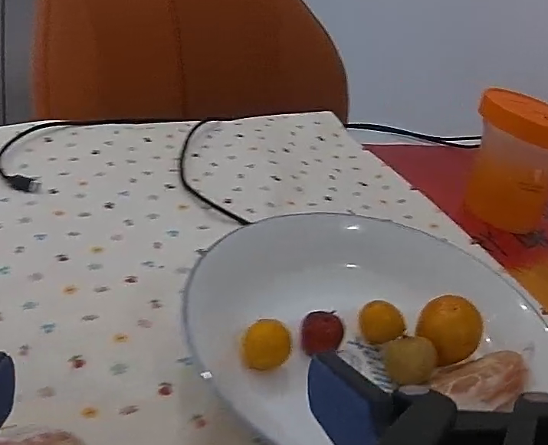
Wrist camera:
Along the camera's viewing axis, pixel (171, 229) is 38.4 centimeters out.
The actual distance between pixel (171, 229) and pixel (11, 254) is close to 11.0 centimeters.
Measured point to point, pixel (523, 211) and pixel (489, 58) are 67.1 centimeters apart.
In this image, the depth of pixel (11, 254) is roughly 32.2 centimeters.
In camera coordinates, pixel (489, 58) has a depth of 104.3 centimeters.
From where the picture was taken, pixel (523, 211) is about 48.4 centimeters away.
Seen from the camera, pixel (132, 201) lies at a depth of 40.4 centimeters.
